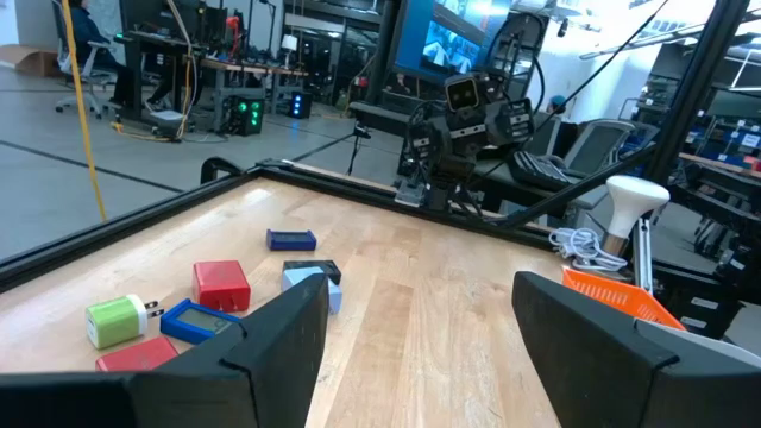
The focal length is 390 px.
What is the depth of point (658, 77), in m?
3.79
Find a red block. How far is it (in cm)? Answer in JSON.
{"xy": [220, 284], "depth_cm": 36.6}
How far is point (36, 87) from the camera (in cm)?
438.4
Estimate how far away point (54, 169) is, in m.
2.59
